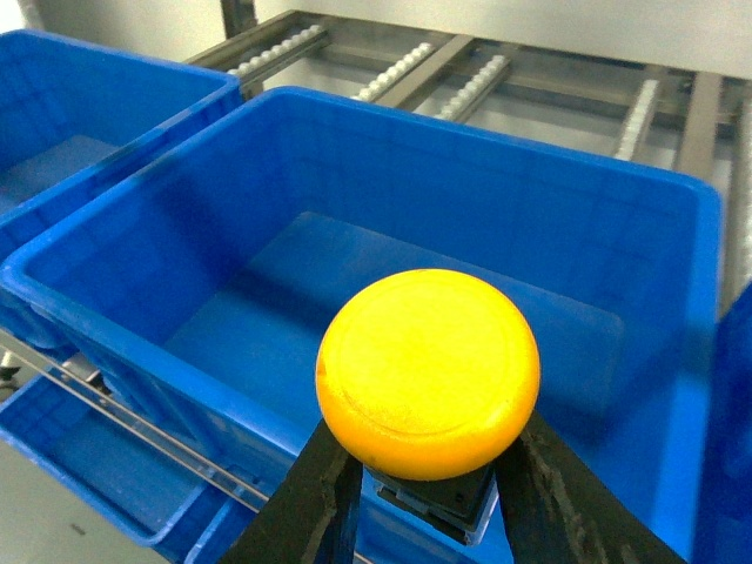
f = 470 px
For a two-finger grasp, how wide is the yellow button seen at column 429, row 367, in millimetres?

35 millimetres

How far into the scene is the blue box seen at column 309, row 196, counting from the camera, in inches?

22.3 inches

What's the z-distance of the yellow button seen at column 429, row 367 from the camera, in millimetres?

71 millimetres

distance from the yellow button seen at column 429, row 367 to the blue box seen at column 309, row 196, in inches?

20.5 inches

